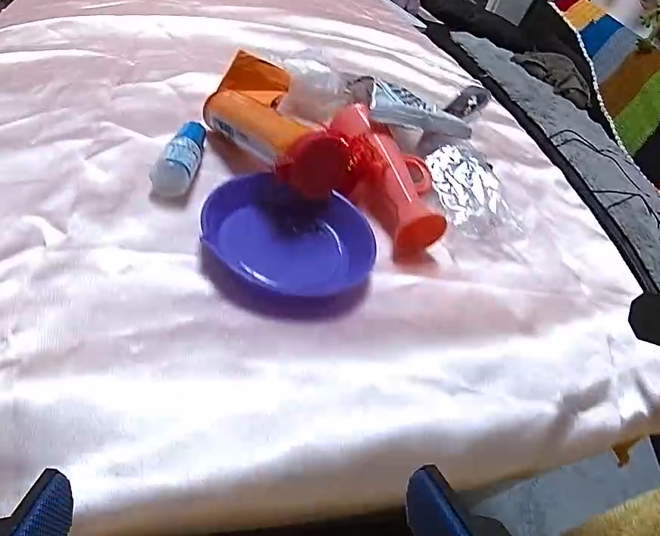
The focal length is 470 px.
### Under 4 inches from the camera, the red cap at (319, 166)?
No.

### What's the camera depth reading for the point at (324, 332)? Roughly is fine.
7 inches.

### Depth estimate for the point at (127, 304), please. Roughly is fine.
6 inches.

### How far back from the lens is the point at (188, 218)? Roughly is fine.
8 inches.

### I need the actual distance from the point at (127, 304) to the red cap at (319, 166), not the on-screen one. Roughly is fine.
4 inches.

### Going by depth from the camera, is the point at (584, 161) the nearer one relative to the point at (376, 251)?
No.

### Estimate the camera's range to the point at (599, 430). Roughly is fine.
8 inches.

